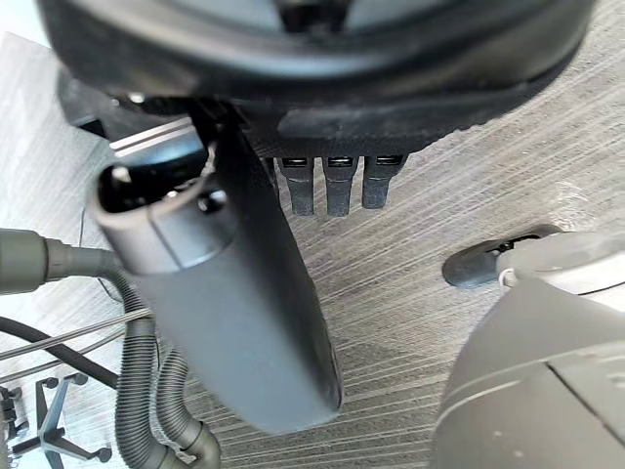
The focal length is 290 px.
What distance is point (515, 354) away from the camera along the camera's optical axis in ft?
0.394

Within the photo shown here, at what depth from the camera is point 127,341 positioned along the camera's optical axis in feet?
1.477

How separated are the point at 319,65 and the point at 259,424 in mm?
75

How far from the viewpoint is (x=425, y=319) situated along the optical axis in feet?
1.981

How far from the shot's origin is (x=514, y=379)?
0.344ft

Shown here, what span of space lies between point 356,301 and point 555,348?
0.575m

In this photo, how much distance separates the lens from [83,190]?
1.275m

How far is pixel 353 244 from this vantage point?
0.680 m

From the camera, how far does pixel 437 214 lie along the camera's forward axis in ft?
1.931

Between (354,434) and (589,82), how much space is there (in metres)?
0.823

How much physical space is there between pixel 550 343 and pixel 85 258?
0.523 m

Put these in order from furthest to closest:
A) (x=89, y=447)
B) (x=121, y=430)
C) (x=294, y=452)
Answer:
(x=89, y=447)
(x=294, y=452)
(x=121, y=430)

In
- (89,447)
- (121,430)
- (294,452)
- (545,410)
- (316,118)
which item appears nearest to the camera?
(316,118)

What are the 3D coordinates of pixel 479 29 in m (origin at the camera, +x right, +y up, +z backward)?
(0.024, 0.030, -0.042)

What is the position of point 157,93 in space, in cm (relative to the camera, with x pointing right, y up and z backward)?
(-2.5, 2.3, -4.8)

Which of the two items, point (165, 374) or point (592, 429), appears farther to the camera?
point (165, 374)

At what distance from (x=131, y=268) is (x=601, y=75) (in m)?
0.697

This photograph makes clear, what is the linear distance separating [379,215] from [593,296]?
1.423ft

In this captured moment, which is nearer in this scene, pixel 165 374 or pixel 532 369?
pixel 532 369

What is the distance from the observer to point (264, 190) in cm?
6.1

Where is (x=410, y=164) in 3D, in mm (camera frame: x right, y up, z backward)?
(199, 154, -614)

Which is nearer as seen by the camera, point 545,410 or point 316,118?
point 316,118

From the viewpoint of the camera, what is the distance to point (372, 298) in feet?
2.158
